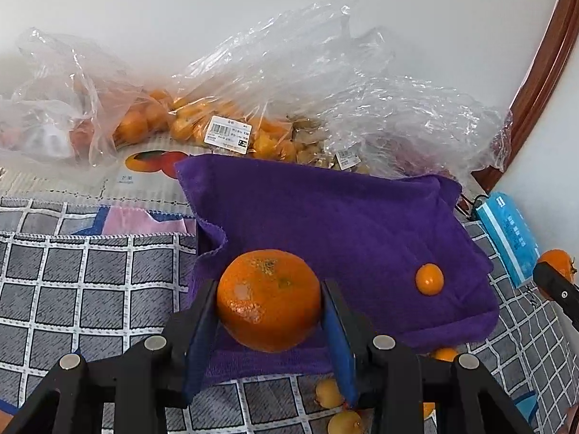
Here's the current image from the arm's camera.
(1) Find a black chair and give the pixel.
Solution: No black chair in this image
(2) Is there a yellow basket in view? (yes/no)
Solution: No
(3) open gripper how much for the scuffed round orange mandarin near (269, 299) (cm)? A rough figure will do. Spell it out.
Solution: Four centimetres
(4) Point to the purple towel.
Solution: (336, 224)
